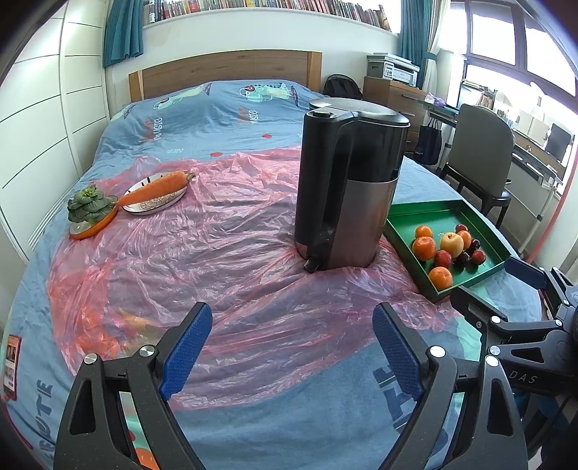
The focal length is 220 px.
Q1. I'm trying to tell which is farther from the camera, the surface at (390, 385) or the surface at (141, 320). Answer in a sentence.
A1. The surface at (141, 320) lies farther out.

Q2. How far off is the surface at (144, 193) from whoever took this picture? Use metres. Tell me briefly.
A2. Maybe 0.442 metres.

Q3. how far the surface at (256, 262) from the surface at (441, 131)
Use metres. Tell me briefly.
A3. Roughly 1.983 metres in a straight line.

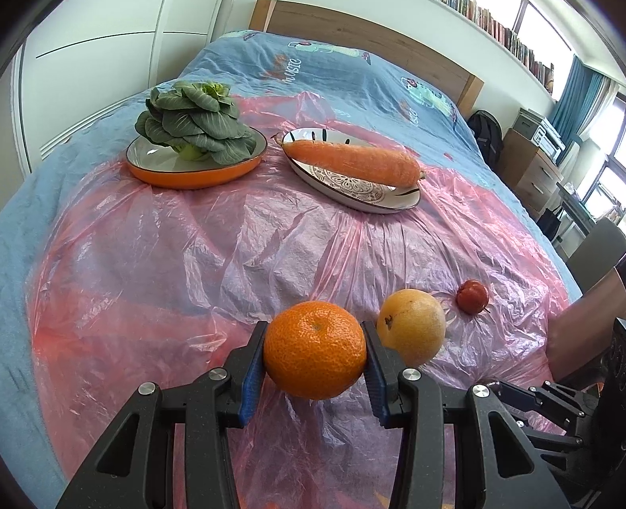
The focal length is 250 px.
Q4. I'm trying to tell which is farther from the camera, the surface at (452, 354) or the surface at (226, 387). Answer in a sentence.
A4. The surface at (452, 354) lies farther out.

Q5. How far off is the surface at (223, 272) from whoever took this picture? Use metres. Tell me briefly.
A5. Maybe 0.145 metres.

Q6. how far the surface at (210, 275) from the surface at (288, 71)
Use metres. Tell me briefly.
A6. Roughly 0.923 metres in a straight line.

